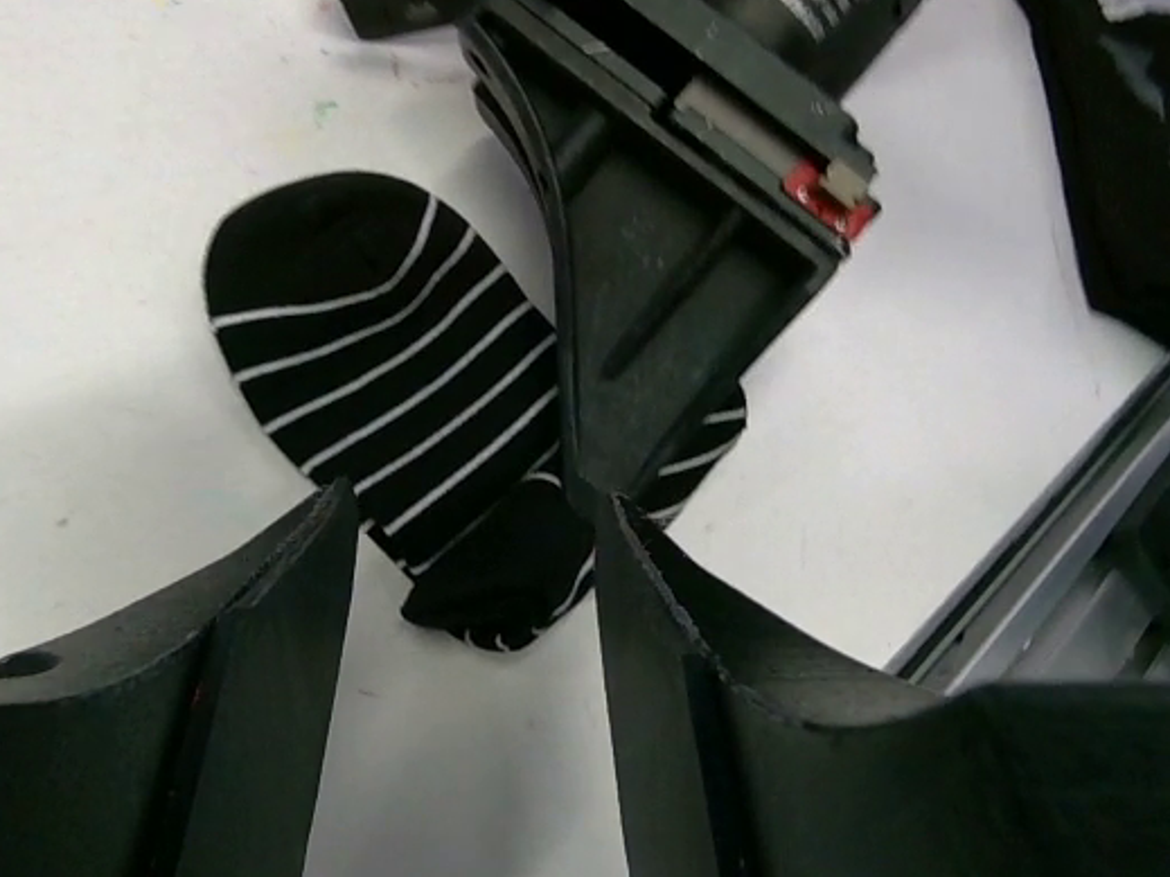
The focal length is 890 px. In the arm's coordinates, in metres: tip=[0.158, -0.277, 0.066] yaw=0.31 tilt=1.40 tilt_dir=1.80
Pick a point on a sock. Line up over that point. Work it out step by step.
Sock: at (388, 355)
Going straight down, the gripper lands at: (368, 596)
Gap right in the image ≈ -0.002 m
Gap up in the image ≈ 0.058 m
Image right, in the arm's axes = (cos(yaw), sin(yaw)) = (cos(0.31), sin(0.31)) = (0.952, 0.305)
Image up, in the arm's axes = (-sin(yaw), cos(yaw)) = (-0.305, 0.952)
Move = gap right × image right + gap up × image up = -0.002 × (0.952, 0.305) + 0.058 × (-0.305, 0.952) = (-0.020, 0.055) m
Target = tip + move = (0.158, -0.277) + (-0.020, 0.055) = (0.138, -0.222) m
Length of the move = √((-0.020)² + 0.055²) = 0.059 m
Lined up before the move (within 0.02 m)? 0.059 ≥ 0.02, so no
